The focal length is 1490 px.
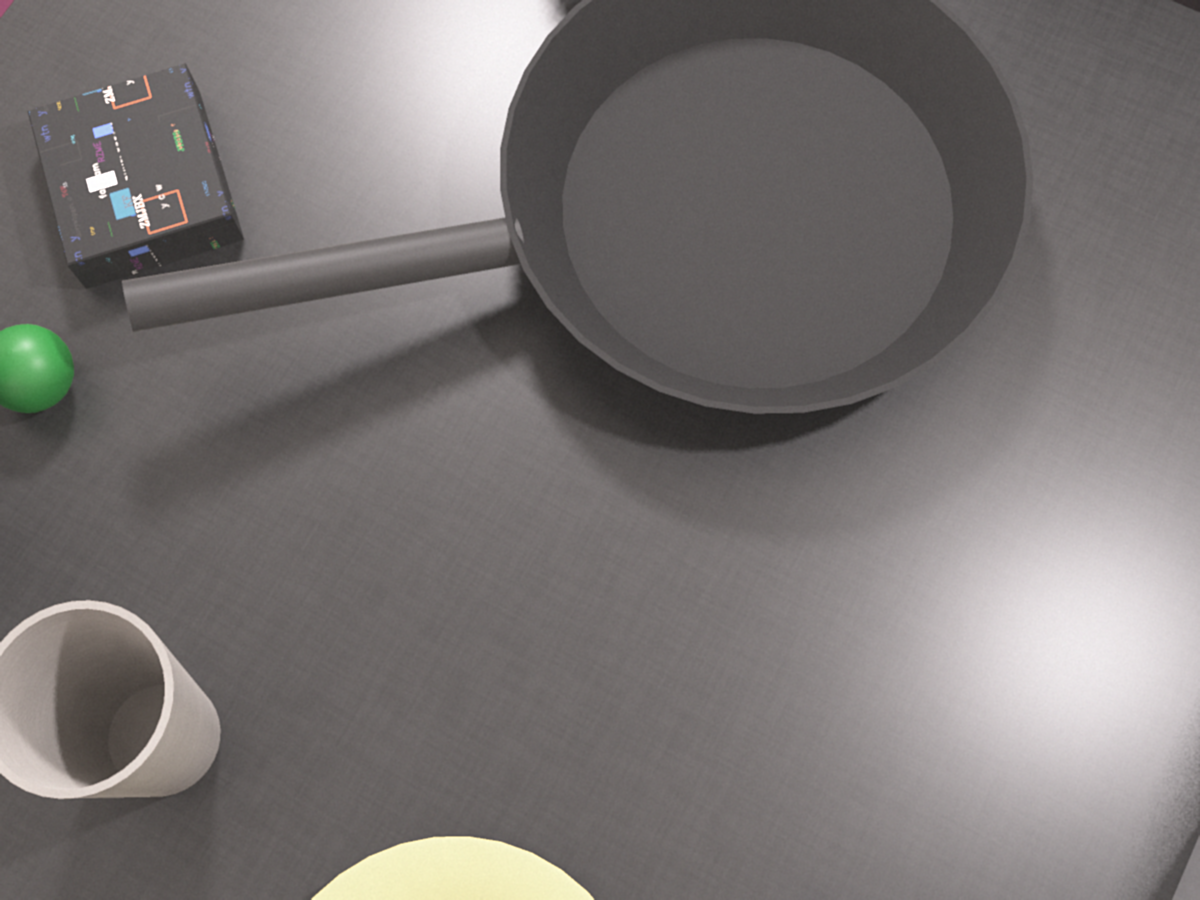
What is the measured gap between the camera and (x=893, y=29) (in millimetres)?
715

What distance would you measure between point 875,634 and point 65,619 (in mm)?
333

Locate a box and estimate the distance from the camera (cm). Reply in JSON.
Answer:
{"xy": [134, 176], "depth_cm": 69.4}

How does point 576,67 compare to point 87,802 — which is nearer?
point 87,802

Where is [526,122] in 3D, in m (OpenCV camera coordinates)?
(-0.034, -0.152, 0.690)

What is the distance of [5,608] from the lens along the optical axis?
2.156ft

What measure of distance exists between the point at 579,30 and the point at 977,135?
193mm

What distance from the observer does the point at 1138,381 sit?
2.245 feet

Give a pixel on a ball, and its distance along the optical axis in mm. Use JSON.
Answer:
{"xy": [33, 368], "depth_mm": 654}

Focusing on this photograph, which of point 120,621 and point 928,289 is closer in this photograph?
point 120,621

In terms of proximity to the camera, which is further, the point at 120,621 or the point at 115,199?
the point at 115,199

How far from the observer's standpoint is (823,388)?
0.66 m

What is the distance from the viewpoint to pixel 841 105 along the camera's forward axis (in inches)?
28.63

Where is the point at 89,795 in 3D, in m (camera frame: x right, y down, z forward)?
(-0.181, 0.122, 0.528)

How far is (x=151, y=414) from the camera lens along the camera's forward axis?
685mm

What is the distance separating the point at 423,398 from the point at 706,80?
0.695ft

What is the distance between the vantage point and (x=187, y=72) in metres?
0.71

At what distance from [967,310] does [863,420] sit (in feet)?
0.22

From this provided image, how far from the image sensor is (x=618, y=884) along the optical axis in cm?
61.7
